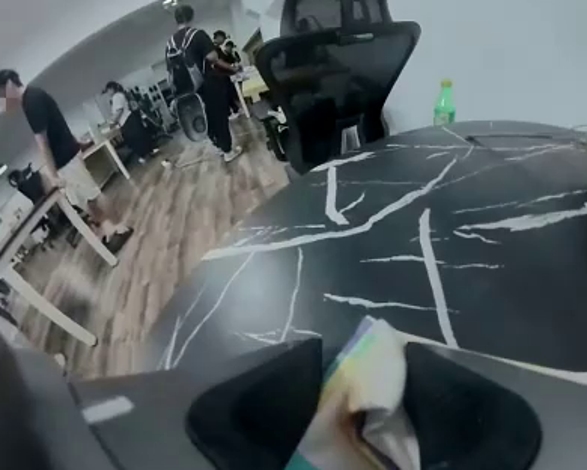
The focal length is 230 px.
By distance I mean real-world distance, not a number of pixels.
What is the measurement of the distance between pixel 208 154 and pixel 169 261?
72.84 inches

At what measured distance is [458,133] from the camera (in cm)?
23.4

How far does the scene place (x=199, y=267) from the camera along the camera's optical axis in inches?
7.92

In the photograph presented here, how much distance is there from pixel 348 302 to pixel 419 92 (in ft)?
3.767

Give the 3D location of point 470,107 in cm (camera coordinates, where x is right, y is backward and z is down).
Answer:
(64.2, -61.9, -50.5)

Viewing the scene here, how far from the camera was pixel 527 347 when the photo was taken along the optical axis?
0.069 meters

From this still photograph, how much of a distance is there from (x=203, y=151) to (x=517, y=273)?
348.0 centimetres

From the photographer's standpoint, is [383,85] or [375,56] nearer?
[375,56]

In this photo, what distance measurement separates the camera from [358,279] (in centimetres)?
14.0

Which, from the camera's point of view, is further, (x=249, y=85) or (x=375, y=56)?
(x=249, y=85)

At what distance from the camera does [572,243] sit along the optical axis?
3.32 inches

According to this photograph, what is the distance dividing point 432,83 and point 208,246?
1532mm

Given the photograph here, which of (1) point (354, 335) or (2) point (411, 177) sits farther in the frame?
(2) point (411, 177)

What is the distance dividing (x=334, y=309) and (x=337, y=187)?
0.129m

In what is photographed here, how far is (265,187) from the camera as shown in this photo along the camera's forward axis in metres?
1.804

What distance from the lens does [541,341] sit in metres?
0.066

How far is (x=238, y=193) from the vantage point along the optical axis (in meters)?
1.870

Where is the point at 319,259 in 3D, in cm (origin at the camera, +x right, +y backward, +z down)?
(1.8, -16.3, 1.8)

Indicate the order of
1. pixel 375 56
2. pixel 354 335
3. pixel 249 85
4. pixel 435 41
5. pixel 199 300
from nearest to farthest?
pixel 354 335, pixel 199 300, pixel 375 56, pixel 435 41, pixel 249 85

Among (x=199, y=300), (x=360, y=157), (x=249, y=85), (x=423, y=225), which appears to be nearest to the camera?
(x=423, y=225)

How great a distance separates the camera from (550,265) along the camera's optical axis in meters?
0.086

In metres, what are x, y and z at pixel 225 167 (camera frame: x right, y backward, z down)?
(-0.723, -2.369, -0.677)

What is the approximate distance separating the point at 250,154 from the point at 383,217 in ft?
8.103
